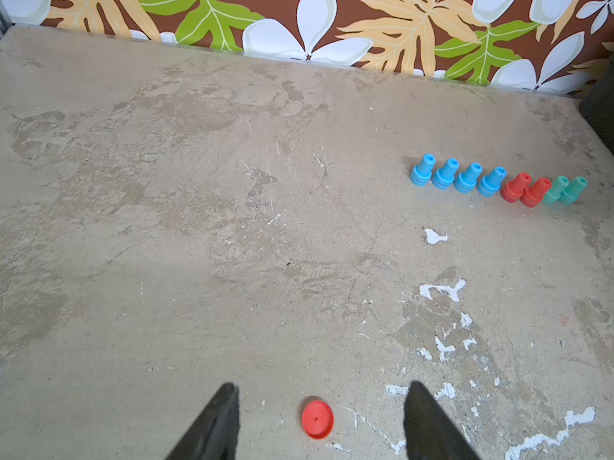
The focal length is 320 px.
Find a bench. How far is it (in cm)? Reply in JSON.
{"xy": [116, 259], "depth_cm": 30.8}
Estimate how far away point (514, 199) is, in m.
0.457
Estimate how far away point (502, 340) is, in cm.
34.3
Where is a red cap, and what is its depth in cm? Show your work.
Position in the image: (318, 420)
Edges: (305, 407), (330, 432)
Size in the image = √((330 - 305)² + (432 - 407)²) = 35 px
Real size ≈ 2.8 cm
Distance from the camera = focal length × real size / size in the image = 320 × 2.8 / 35 = 25.6 cm
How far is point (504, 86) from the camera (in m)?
0.694
